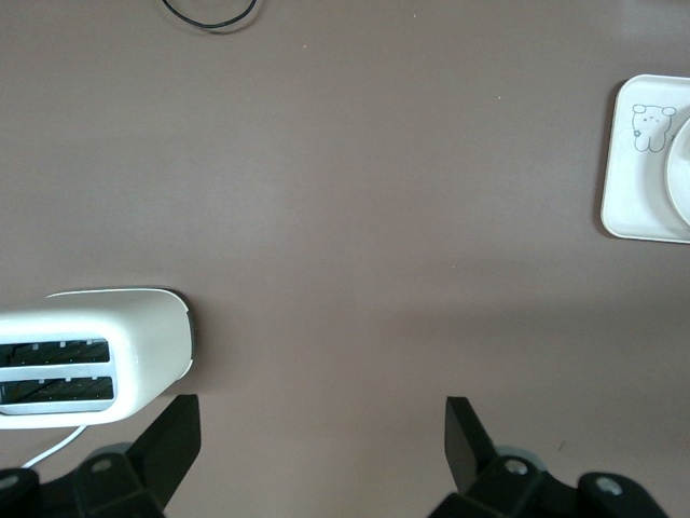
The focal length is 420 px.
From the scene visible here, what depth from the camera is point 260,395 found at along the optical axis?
23.90 inches

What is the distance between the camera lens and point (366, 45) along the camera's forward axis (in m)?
0.567

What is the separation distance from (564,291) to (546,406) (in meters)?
0.170

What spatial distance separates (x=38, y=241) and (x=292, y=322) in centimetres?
38.0

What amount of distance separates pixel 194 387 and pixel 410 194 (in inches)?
16.40

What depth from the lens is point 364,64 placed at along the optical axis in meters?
0.569

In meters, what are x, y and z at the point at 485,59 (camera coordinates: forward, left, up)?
(0.568, -0.188, 0.279)

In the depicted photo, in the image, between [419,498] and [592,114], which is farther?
[419,498]

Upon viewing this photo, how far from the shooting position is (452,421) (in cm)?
14.1

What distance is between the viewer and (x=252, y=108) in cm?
57.4

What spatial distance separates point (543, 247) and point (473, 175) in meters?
0.143

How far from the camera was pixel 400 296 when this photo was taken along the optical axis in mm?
595

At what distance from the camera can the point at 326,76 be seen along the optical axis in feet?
1.871

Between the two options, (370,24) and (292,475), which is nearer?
(370,24)

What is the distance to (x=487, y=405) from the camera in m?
0.608

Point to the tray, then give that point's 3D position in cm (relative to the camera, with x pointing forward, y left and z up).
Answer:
(636, 183), at (57.6, -40.1, 11.1)

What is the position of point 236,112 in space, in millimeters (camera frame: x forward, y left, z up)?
(575, 154, 208)
